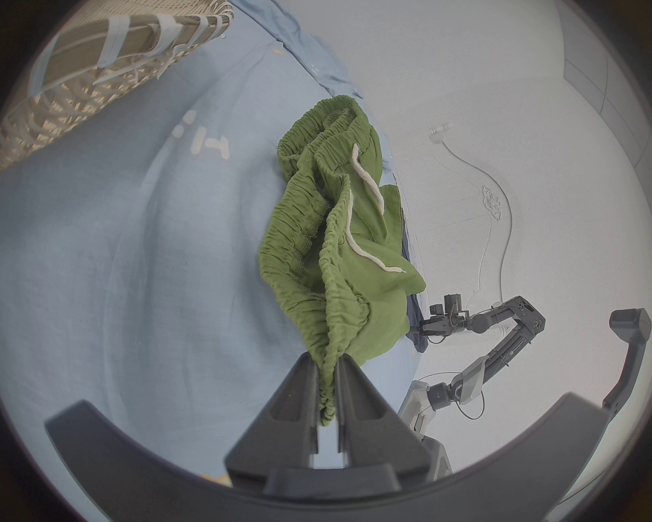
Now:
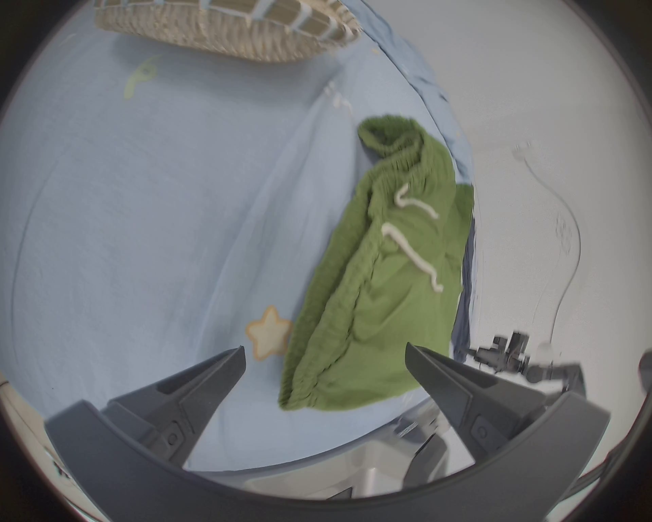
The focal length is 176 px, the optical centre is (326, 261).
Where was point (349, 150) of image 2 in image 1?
[230, 214]
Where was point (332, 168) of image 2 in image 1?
[204, 262]
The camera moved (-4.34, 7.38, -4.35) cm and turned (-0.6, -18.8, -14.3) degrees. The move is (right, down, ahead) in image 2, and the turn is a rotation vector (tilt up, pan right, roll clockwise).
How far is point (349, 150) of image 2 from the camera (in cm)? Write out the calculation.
Same point in image 1: (230, 214)
Lens distortion: too large to triangulate
Estimated depth ≈ 17.0 cm
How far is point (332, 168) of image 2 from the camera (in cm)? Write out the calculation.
Same point in image 1: (204, 262)
Lens distortion: too large to triangulate
Estimated depth ≈ 15.5 cm
